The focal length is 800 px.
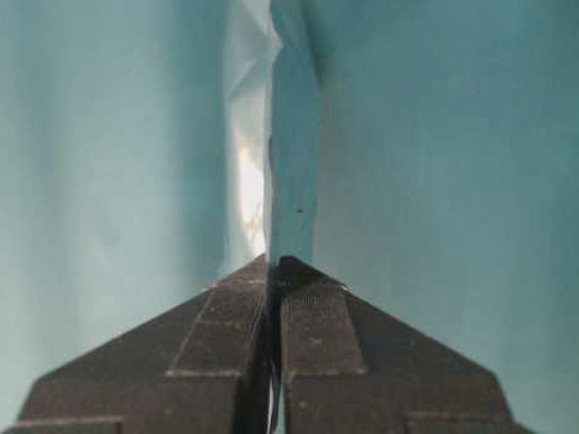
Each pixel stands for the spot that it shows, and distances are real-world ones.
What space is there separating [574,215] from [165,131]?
0.161 m

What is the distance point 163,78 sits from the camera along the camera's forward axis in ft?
0.978

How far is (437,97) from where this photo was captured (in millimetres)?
296

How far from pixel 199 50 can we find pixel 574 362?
0.200 meters

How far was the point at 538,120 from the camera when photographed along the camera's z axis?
0.299 meters

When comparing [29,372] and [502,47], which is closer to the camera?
[502,47]

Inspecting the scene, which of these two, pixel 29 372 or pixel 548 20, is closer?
pixel 548 20

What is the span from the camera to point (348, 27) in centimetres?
28.5

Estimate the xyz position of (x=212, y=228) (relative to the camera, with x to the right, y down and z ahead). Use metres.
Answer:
(-0.031, 0.004, 0.323)

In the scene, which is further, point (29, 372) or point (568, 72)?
point (29, 372)

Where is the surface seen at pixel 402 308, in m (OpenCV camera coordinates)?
(0.047, 0.038, 0.330)

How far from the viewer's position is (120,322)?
34.3 centimetres

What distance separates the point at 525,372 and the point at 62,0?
23.5 centimetres

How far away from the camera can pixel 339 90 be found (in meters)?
0.295

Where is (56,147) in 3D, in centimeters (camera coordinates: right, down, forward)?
(-9.0, -2.7, 31.1)

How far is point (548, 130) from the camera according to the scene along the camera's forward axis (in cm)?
30.0

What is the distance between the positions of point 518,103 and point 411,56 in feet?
0.144

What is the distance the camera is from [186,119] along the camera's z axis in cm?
30.4

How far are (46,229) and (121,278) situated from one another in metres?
0.036

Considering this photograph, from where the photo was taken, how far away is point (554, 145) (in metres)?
0.303

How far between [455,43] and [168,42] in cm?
10.3
